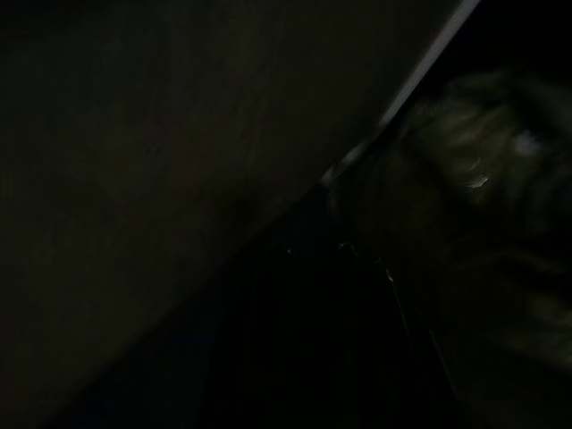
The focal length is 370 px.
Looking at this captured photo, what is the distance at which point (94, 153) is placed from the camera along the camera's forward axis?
21.1cm

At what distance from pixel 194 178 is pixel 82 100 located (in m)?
0.170

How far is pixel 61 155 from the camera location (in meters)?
0.192

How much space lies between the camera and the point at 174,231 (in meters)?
0.408

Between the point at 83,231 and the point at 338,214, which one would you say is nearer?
the point at 83,231

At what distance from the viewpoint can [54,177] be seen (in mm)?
200

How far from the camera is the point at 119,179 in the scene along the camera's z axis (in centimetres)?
24.9

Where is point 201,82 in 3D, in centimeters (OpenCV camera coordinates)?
(-5.9, -8.8, 24.3)

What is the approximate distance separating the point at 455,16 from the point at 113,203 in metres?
0.754

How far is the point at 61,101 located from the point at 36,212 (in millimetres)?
79

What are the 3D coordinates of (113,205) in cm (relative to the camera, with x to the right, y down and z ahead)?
(-13.1, -0.5, 26.8)

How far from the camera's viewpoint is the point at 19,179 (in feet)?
0.596

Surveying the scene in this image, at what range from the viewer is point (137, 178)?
26.6 cm

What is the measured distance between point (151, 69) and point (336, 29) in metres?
0.215

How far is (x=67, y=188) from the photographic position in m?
0.215

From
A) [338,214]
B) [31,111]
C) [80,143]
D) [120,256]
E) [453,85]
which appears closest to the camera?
[31,111]

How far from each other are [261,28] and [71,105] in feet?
0.458

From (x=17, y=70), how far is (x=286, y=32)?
0.193 m

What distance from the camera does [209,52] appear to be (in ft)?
0.744

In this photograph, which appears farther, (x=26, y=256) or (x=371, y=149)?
(x=371, y=149)

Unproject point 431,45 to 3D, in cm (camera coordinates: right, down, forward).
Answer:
(31.0, -36.3, 77.6)

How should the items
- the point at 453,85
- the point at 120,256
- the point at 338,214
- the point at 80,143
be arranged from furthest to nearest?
1. the point at 338,214
2. the point at 453,85
3. the point at 120,256
4. the point at 80,143

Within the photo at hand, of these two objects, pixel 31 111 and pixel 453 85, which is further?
pixel 453 85
